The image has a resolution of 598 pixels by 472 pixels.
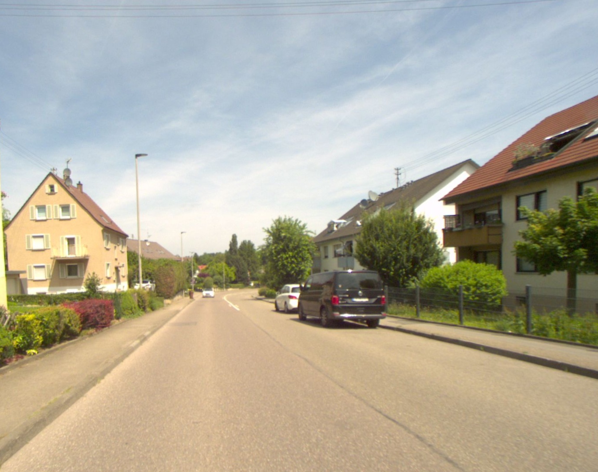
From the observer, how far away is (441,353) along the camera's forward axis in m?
9.74

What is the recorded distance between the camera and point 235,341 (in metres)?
11.1

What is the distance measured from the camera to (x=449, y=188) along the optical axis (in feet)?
116

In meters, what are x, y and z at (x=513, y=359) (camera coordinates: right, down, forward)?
(3.96, 2.45, 8.71)

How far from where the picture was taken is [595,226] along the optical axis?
44.3 feet

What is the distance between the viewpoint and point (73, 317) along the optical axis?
8766mm

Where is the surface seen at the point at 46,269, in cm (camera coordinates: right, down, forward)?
(-2286, 279, 3248)

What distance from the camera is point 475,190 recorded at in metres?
26.2

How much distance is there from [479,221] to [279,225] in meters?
21.6

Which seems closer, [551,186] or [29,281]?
[551,186]

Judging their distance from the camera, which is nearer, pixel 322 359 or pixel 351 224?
pixel 322 359

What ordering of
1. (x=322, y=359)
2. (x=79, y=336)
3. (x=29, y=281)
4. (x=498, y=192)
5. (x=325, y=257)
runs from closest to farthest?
(x=322, y=359) < (x=79, y=336) < (x=498, y=192) < (x=29, y=281) < (x=325, y=257)

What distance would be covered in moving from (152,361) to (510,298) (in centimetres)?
2136

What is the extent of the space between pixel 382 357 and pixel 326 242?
38428 millimetres

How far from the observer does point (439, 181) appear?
1396 inches

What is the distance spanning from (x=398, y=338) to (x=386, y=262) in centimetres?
1071

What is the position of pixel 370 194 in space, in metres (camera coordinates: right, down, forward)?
(7.23, -4.32, 49.01)

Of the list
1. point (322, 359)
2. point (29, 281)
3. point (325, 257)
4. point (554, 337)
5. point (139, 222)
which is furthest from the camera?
point (325, 257)

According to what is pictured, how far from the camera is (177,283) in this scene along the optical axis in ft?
120

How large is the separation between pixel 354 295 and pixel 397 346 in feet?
10.0

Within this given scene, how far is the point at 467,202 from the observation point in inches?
1098

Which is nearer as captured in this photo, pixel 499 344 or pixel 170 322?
pixel 499 344

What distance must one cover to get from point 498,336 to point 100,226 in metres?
32.0
